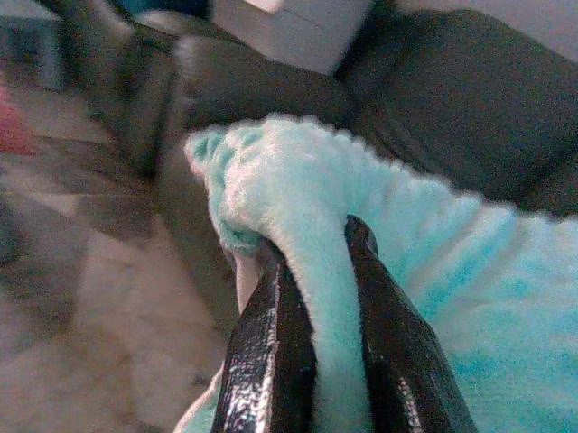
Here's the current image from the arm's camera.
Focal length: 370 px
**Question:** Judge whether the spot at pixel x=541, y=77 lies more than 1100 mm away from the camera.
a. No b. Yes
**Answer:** a.

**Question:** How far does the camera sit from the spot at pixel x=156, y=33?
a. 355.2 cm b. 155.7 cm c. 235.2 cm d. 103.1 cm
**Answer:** d.

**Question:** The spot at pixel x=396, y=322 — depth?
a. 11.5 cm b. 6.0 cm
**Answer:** b.

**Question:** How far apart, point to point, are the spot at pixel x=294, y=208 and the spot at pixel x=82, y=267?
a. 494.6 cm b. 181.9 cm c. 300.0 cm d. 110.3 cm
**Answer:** d.

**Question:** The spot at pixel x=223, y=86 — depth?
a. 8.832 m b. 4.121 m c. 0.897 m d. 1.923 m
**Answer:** c.

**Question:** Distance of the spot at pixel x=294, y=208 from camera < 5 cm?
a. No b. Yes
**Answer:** a.

